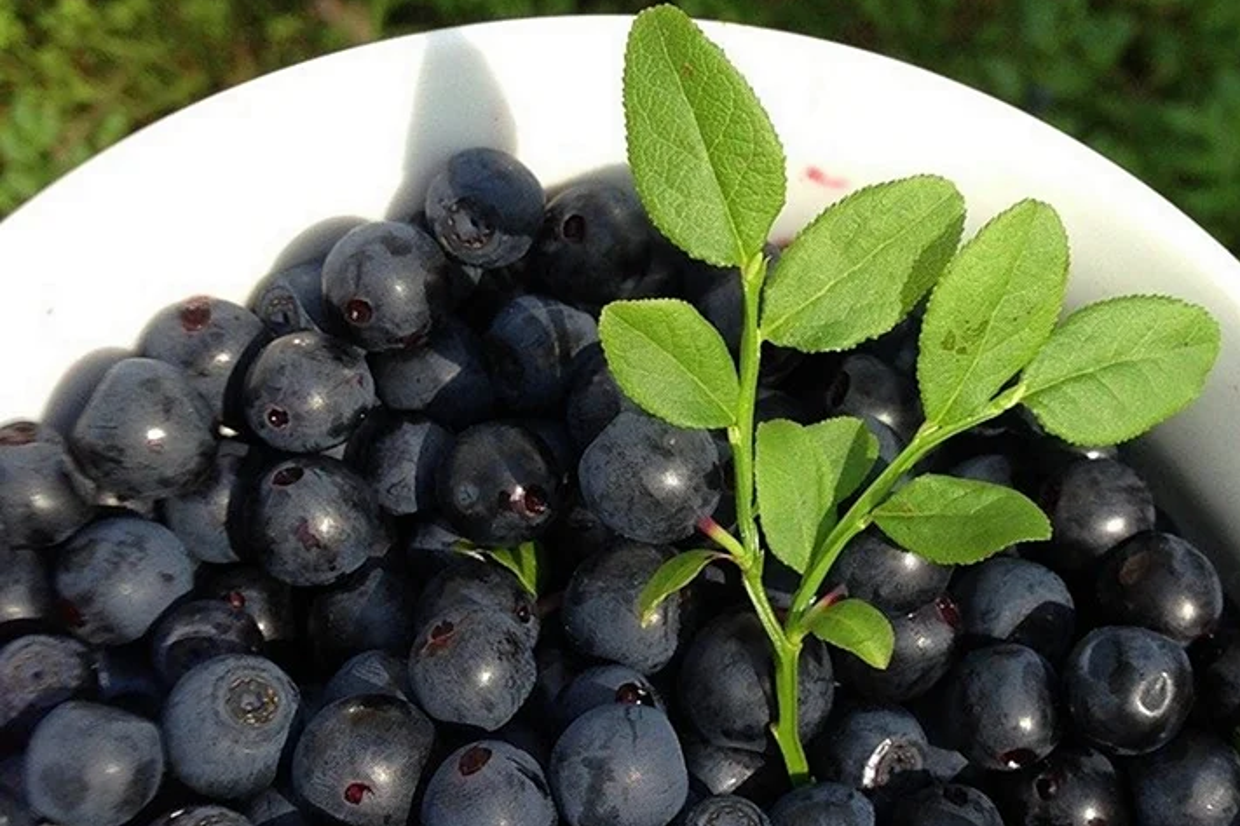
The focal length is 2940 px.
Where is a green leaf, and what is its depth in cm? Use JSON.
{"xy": [698, 142], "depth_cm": 16.8}
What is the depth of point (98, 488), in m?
0.179
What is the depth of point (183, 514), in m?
0.182
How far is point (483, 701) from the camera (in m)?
0.171
